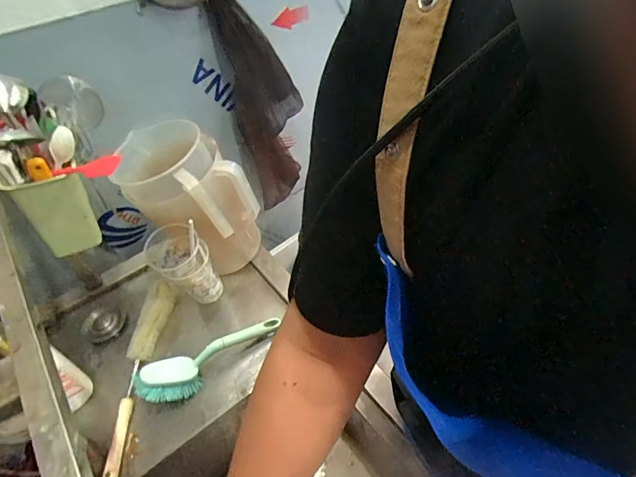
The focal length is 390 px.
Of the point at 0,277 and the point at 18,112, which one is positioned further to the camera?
the point at 18,112

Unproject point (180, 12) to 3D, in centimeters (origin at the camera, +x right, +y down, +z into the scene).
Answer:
(-29.0, -47.9, 84.7)

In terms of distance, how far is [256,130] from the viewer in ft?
3.555

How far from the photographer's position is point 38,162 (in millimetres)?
549

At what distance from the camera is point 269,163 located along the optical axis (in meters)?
1.158

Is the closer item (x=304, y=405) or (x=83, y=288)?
(x=304, y=405)

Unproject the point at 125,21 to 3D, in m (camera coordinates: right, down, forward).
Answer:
(-0.406, -0.460, 0.854)

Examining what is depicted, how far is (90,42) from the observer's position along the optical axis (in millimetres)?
947

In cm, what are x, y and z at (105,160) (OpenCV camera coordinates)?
(-27.9, -10.3, 53.3)

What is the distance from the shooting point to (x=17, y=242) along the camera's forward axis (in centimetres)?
91.8

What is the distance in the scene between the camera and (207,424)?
67.4cm

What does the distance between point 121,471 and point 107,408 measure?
14.1 centimetres

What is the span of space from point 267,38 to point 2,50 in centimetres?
60.0

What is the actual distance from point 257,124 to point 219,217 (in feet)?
1.588

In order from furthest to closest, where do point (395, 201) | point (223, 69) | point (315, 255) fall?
point (223, 69) > point (315, 255) > point (395, 201)

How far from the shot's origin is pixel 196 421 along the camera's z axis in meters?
0.682

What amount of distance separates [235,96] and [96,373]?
70.4cm

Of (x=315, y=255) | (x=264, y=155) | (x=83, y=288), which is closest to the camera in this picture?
(x=315, y=255)

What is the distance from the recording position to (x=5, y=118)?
554mm

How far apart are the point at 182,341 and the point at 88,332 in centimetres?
19.9

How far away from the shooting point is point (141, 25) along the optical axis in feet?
2.868

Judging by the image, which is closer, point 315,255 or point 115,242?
point 315,255

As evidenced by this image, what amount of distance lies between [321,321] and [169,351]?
487 millimetres
